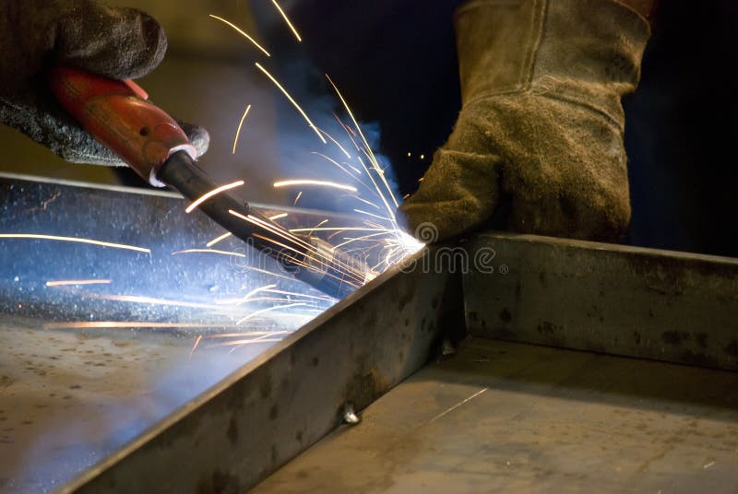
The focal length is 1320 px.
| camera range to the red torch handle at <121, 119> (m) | 0.977 |
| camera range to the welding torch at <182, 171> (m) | 0.980 |
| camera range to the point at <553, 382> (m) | 0.863 |
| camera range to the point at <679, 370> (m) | 0.880 |
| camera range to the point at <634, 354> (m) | 0.900 |
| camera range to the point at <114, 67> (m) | 0.996 |
